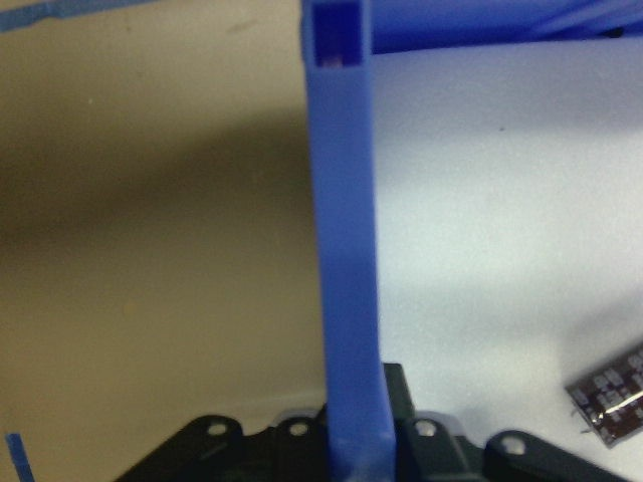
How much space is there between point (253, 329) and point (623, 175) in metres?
0.212

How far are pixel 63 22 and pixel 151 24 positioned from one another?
0.043 metres

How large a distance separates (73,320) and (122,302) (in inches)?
1.16

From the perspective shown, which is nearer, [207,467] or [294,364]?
[207,467]

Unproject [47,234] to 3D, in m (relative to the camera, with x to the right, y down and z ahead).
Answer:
(-0.147, -0.004, 0.246)

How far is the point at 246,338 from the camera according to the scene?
0.846 feet

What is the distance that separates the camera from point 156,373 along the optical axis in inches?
10.30

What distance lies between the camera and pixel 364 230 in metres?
0.093

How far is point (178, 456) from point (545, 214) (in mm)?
217

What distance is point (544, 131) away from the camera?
0.776ft

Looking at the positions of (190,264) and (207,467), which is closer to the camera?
(207,467)

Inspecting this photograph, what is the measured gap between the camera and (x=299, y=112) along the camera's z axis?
23.4 centimetres

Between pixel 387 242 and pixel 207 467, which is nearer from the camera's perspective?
pixel 207 467

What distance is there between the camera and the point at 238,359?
0.854ft

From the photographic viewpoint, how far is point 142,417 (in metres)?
0.267

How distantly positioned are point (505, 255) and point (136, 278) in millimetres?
199

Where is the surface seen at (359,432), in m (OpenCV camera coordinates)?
(0.007, 0.042, 0.103)

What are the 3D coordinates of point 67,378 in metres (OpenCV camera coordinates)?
(-0.146, 0.077, 0.262)

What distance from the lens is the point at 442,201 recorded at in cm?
24.4

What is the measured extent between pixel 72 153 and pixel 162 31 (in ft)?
0.251

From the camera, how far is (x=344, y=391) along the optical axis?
0.334 feet
